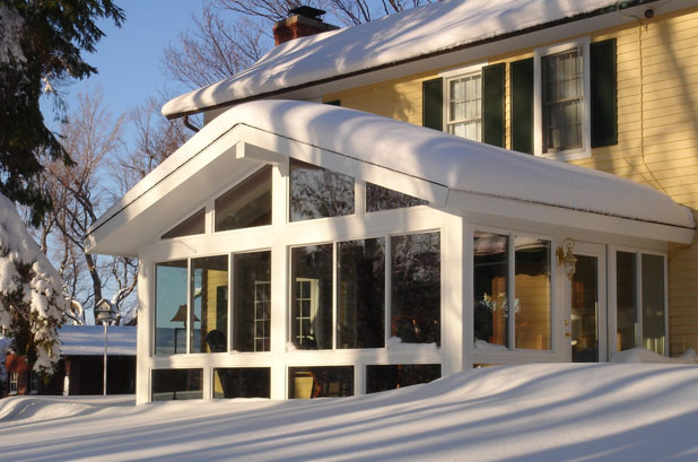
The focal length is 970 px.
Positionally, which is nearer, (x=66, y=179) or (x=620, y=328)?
(x=620, y=328)

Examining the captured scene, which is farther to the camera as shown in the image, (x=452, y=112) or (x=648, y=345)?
(x=452, y=112)

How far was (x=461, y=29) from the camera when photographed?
44.7 feet

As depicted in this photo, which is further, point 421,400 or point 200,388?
point 200,388

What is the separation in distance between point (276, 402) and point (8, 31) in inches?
285

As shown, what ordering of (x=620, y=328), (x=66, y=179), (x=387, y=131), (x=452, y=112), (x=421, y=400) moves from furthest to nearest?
(x=66, y=179) → (x=452, y=112) → (x=620, y=328) → (x=387, y=131) → (x=421, y=400)

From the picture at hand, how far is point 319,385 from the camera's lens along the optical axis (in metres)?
10.9

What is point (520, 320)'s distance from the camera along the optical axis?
403 inches

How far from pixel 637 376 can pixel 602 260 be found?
4.68 m

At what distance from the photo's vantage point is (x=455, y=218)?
31.5ft

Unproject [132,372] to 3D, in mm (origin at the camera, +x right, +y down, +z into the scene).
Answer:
(-5368, 3504, 24125)

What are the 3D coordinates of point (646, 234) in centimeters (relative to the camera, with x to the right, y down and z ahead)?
(342, 4, 1116)

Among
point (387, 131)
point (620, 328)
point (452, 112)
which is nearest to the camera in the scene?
point (387, 131)

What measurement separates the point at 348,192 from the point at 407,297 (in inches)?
55.7

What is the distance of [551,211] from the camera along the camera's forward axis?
9891 mm

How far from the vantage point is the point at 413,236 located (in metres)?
10.1

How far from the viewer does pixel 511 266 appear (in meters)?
10.1

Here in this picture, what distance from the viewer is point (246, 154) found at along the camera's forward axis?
11094 mm

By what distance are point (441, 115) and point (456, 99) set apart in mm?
340

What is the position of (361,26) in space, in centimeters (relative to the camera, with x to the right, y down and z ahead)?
(24, -381, 1812)

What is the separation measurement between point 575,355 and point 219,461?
6.09 metres

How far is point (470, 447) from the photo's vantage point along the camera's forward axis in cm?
559

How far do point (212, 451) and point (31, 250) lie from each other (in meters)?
8.19
